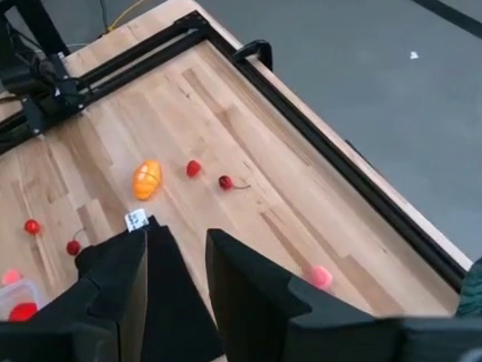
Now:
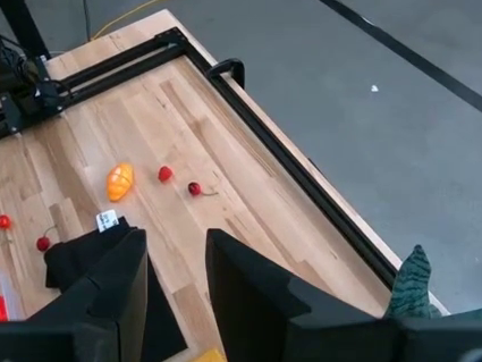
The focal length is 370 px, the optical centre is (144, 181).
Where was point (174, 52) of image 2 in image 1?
[195, 38]
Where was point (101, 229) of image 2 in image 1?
[130, 230]
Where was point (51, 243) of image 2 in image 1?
[81, 247]
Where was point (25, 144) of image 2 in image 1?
[49, 146]
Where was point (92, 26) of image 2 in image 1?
[109, 15]
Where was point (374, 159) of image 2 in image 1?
[416, 132]
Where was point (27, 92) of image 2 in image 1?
[47, 92]
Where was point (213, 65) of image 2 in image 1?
[238, 48]
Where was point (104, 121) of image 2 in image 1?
[127, 117]
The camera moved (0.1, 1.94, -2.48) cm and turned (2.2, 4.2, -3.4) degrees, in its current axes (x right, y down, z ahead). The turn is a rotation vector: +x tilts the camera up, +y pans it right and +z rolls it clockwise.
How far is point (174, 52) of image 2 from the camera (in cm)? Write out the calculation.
Same point in image 1: (195, 38)
Lens distortion: small
Corrected for the turn = (195, 38) rotated by (-2.2, -4.2, 3.4) degrees = (175, 58)
Parallax in y = 58 - 52 = 6 px, too small to triangulate
Estimated depth ≈ 83.8 cm
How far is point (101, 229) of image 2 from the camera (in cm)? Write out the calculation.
Same point in image 1: (130, 230)
Lens distortion: small
Corrected for the turn = (130, 230) rotated by (-2.2, -4.2, 3.4) degrees = (99, 243)
Parallax in y = 243 - 229 = 14 px
Pixels from centre = 243 - 181 = 62 px
Depth = (focal length · move down - pixels from centre · move ahead) / parallax = (370 · 1.94 - 62 · (-2.48)) / 14 = (717.8 - (-153.76)) / 14 = 871.56 / 14 = 62.3 cm
